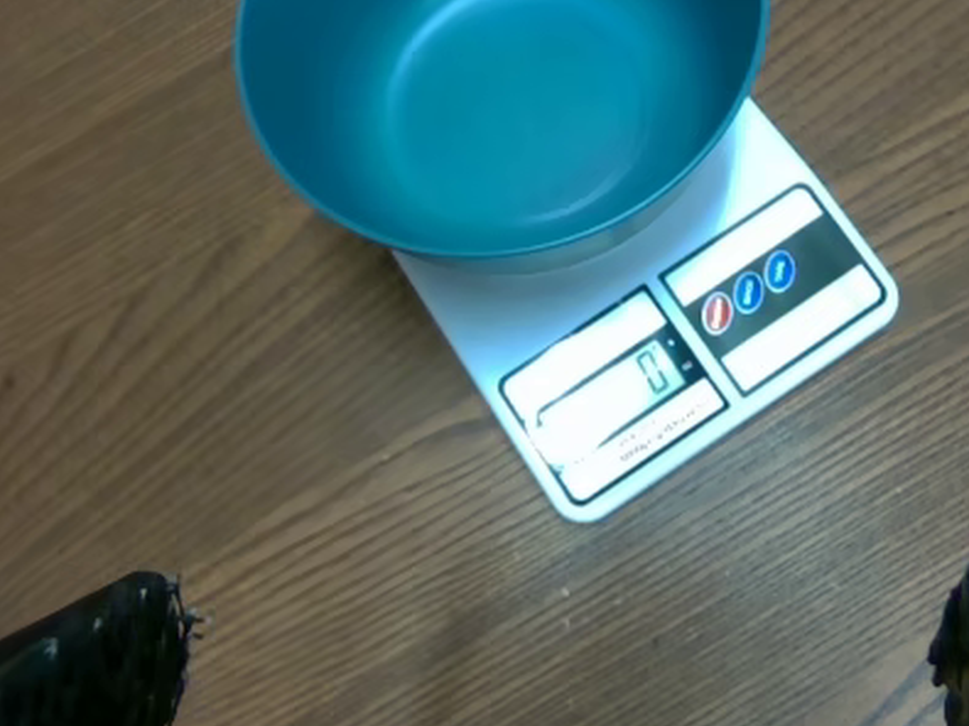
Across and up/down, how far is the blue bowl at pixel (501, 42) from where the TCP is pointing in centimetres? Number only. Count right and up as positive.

(-2.7, 3.9)

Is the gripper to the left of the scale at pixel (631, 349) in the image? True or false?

true

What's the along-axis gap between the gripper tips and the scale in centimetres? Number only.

19.5

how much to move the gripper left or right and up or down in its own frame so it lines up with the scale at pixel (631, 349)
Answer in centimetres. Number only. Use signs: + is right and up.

(2.3, -6.3)

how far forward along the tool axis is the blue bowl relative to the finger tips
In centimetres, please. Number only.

26.1

